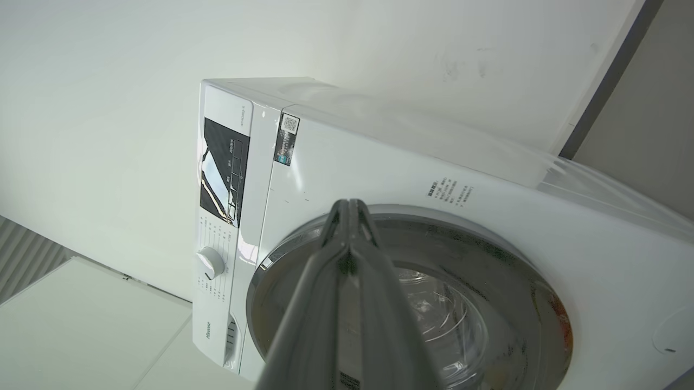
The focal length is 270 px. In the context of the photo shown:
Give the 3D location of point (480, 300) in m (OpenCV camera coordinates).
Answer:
(0.195, 0.154, 0.380)

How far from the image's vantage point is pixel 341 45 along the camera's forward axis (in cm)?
82.7

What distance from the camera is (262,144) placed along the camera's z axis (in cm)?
37.9

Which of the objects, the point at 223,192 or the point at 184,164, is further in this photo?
the point at 184,164

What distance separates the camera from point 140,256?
4.437 ft

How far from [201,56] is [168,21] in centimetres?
15.9

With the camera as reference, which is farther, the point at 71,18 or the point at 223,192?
the point at 71,18

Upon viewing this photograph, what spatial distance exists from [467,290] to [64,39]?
1.604m

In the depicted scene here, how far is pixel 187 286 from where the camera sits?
1345mm

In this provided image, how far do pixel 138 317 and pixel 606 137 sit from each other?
191.0 centimetres

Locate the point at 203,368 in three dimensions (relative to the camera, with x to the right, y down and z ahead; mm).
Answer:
(-586, 726, 1093)

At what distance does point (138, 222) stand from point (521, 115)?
5.367ft

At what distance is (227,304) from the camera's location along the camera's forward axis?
53.0 cm

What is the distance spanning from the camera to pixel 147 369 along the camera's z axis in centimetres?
103.7

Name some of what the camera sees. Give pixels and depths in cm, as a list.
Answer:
- door (520, 304): 34.9 cm

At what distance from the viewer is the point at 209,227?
1.573 feet

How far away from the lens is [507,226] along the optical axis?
0.344m

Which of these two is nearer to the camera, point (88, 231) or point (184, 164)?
point (184, 164)
